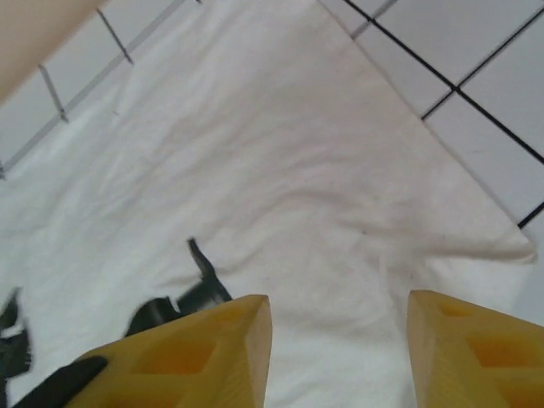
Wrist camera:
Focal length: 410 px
Q: Is the fabric at (258, 150) too far for the gripper's fingertips, given they can travel 20 inches at most?
A: nope
Q: What horizontal direction in the frame should the shirt at (515, 243) be shifted so that it lines up with the gripper?
A: left
Q: For moving the fabric at (258, 150) to the shirt at (515, 243), state the direction in the image: up or down.
A: down
Q: Is advancing the gripper 10 inches too little to take its fingertips up to the shirt at (515, 243)?
A: nope
